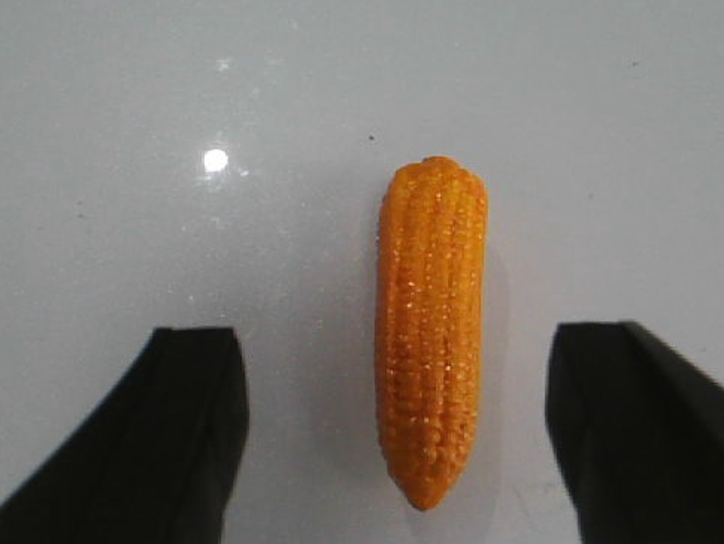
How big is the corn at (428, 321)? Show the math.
Physical span ≈ 13.5 cm
Edge pixels: (420, 508), (436, 157)
Span in pixels = √((436 - 420)² + (508 - 157)²) = 351 px
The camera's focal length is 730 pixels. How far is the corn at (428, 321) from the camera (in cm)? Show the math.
Depth = focal length × physical span / span in pixels = 730 × 13.5 / 351 = 28.1 cm
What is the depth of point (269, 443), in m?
0.294
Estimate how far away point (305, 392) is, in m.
0.303
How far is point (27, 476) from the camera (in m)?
0.288
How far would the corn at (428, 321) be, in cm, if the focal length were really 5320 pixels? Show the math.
Depth = focal length × physical span / span in pixels = 5320 × 13.5 / 351 = 204.6 cm
